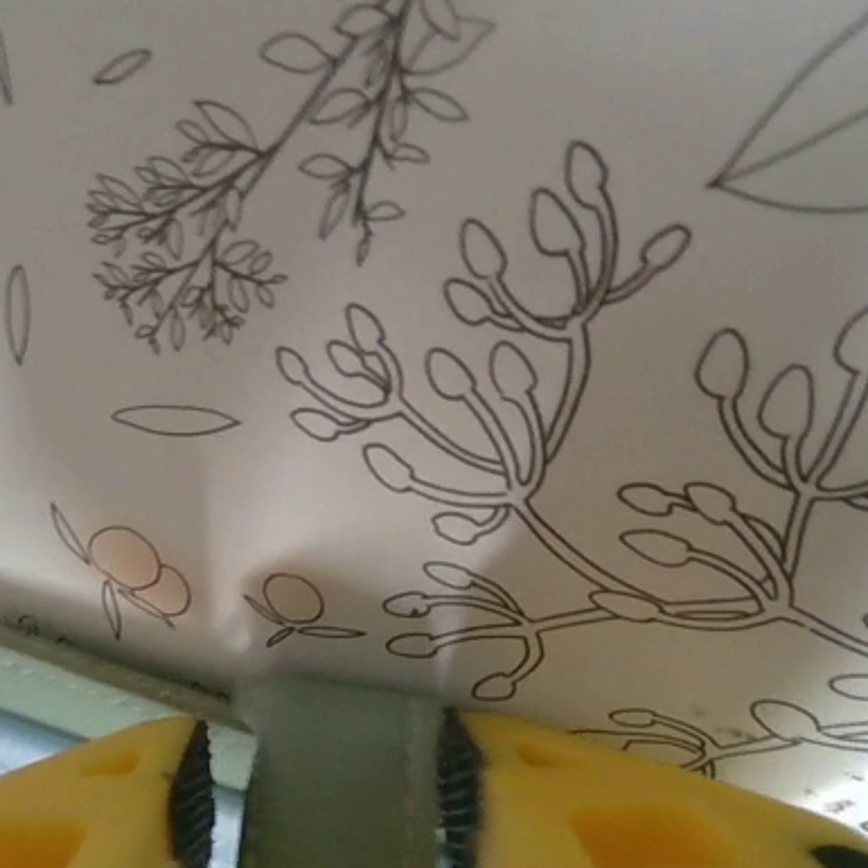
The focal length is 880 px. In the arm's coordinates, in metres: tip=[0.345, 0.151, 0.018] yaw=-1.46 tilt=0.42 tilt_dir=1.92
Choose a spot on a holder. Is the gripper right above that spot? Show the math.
Holder: pixel (348, 826)
Spot straight below the gripper: (328, 754)
Gap right in the image: about 0.005 m
Gap up in the image: about -0.002 m
Image right, in the arm's axes = (cos(yaw), sin(yaw)) = (cos(-1.46), sin(-1.46)) = (0.111, -0.994)
Image up, in the arm's axes = (-sin(yaw), cos(yaw)) = (0.994, 0.111)
Move = gap right * image right + gap up * image up = 0.005 * (0.111, -0.994) + (-0.002) * (0.994, 0.111) = (-0.001, -0.005) m
Goal = tip + move = (0.345, 0.151) + (-0.001, -0.005) = (0.344, 0.146) m
Length of the move = sqrt((-0.001)^2 + (-0.005)^2) = 0.005 m
Lined up (within 0.02 m)? 0.005 < 0.02, so yes
